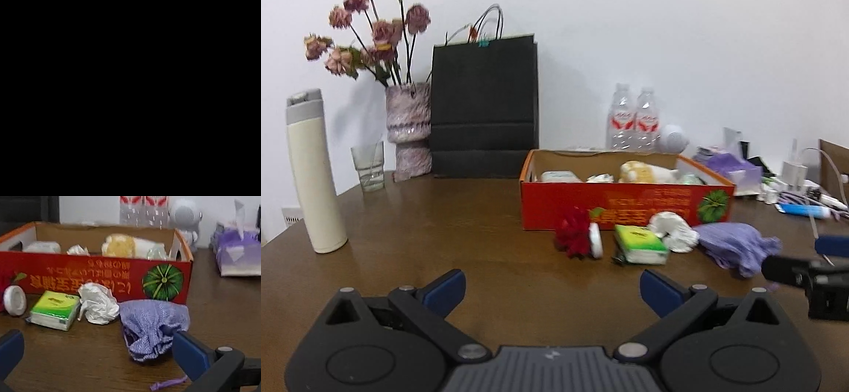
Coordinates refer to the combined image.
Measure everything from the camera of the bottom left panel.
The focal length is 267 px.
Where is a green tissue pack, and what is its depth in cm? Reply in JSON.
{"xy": [55, 310], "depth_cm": 32.5}
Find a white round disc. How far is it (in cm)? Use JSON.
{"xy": [15, 301], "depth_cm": 34.5}
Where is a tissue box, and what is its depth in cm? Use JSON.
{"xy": [240, 254], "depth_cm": 45.7}
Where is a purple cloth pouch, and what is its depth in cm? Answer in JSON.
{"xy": [152, 326], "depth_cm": 25.9}
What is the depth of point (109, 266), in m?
0.372
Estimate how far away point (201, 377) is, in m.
0.072
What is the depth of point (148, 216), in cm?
65.9
